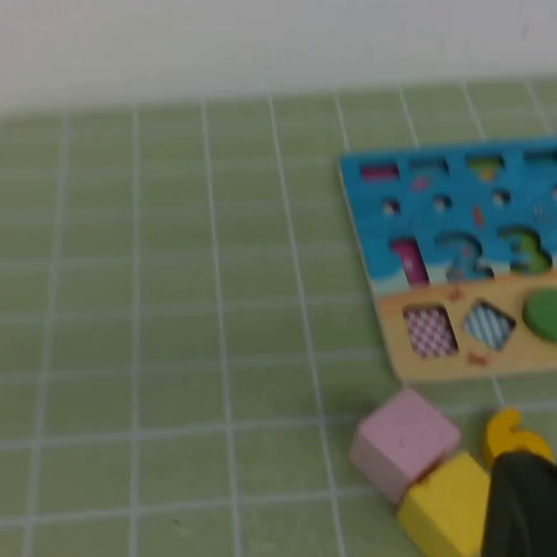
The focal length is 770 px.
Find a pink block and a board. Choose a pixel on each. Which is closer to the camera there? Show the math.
Pink block: pixel (405, 438), depth ≈ 37.5 cm
Board: pixel (473, 229), depth ≈ 51.9 cm
Depths: 37.5 < 51.9
Closer: pink block
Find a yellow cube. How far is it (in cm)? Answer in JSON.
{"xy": [441, 514], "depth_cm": 35.1}
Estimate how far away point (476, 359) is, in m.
0.449
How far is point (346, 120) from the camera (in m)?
0.605
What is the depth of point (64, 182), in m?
0.552
